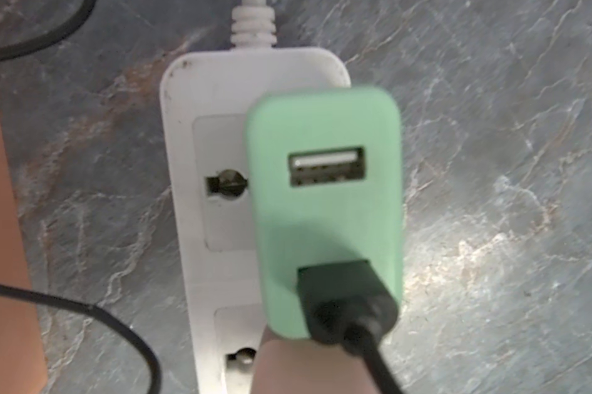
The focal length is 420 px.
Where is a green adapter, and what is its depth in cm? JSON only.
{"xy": [323, 138], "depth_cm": 6.6}
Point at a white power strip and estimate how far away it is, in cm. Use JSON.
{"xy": [214, 84], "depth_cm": 10.4}
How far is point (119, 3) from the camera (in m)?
0.12
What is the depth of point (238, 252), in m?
0.12
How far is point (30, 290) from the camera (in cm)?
14.5
